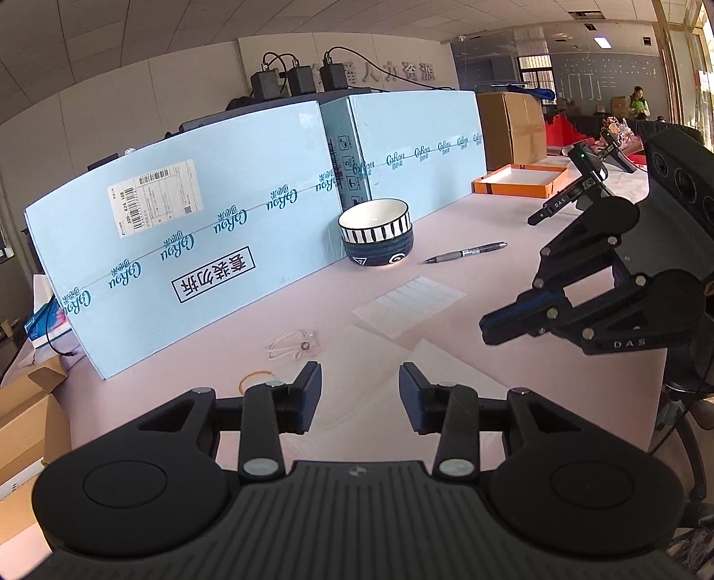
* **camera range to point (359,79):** 471 cm
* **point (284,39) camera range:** 372 cm
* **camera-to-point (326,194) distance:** 54 cm
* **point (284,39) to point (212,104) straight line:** 148 cm
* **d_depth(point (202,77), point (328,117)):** 272 cm
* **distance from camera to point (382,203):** 56 cm
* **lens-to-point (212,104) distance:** 350 cm
